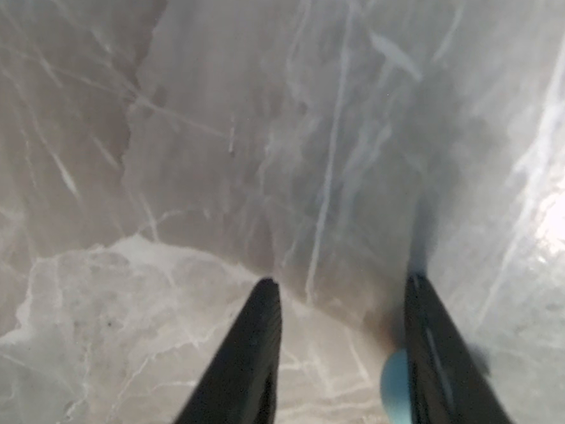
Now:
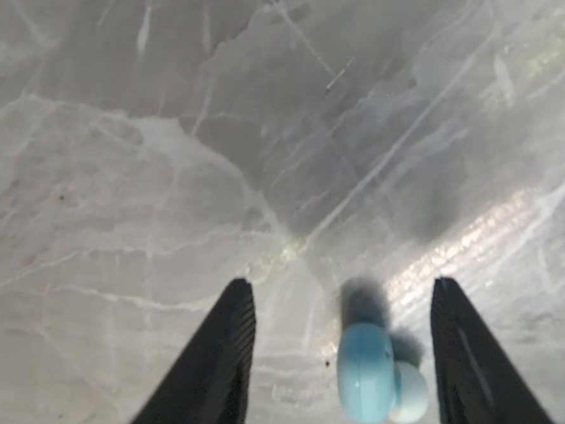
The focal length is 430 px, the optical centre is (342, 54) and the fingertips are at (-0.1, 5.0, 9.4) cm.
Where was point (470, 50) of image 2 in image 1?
[338, 43]
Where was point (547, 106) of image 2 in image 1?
[463, 57]
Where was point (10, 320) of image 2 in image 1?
[143, 417]
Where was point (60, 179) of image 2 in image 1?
[99, 311]
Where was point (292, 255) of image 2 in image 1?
[302, 308]
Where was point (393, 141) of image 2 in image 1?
[323, 172]
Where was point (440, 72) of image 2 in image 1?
[323, 81]
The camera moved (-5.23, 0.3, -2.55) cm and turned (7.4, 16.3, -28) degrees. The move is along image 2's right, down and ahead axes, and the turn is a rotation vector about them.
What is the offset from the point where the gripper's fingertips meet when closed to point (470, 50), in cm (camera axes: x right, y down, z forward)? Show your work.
In image 1: (338, 43)
Lens distortion: small
Without the rotation = (338, 43) rotated by (-7.4, -16.3, 28) degrees = (209, 66)
Shift in x = 209 - 470 = -261 px
Pixels from centre = 209 - 342 = -133 px
Depth = (focal length * move right - pixels from centre * move ahead) / shift = (430 * (-5.23) - (-133) * (-2.55)) / (-261) = (-2248.9 - 339.15) / (-261) = -2588.05 / (-261) = 9.9 cm
Right of the camera = (x - centre x) * depth / focal length = (470 - 342) * 9.9 / 430 = 2.9 cm
Down from the camera = (y - centre y) * depth / focal length = (50 - 54) * 9.9 / 430 = -0.1 cm
From the fingertips = (right, down, depth) - fingertips = (2.9, -0.1, 9.9) - (-0.1, 5.0, 9.4) = (3.0, -5.1, 0.5) cm
Between the fingers? no
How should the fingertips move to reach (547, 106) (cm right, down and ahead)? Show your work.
In image 1: (463, 57)
Lens distortion: small
Without the rotation = (463, 57) rotated by (-7.4, -16.3, 28) degrees = (315, 137)
Shift in x = 315 - 547 = -232 px
Pixels from centre = 315 - 342 = -27 px
Depth = (focal length * move right - pixels from centre * move ahead) / shift = (430 * (-5.23) - (-27) * (-2.55)) / (-232) = (-2248.9 - 68.85) / (-232) = -2317.75 / (-232) = 10.0 cm
Right of the camera = (x - centre x) * depth / focal length = (547 - 342) * 10.0 / 430 = 4.8 cm
Down from the camera = (y - centre y) * depth / focal length = (106 - 54) * 10.0 / 430 = 1.2 cm
From the fingertips = (right, down, depth) - fingertips = (4.8, 1.2, 10.0) - (-0.1, 5.0, 9.4) = (4.9, -3.8, 0.6) cm
Between the fingers? no
